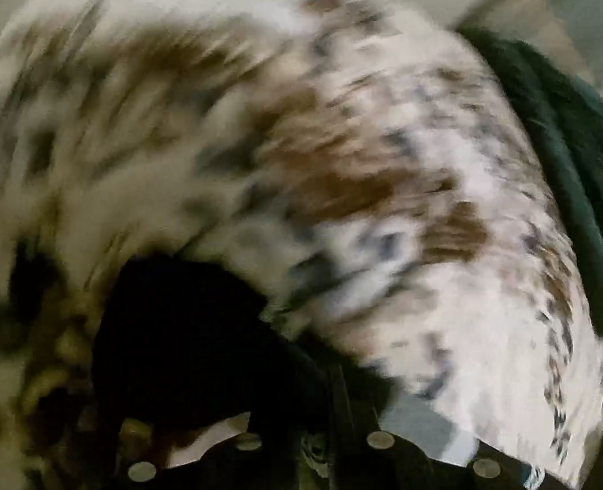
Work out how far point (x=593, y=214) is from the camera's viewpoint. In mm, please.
510 millimeters

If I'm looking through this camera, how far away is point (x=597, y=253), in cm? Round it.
49 centimeters

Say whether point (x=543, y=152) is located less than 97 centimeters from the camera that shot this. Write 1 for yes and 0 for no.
1

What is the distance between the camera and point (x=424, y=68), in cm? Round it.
49 centimeters

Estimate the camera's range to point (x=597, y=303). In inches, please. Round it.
19 inches

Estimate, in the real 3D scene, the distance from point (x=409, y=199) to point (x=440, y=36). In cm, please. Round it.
62 centimeters

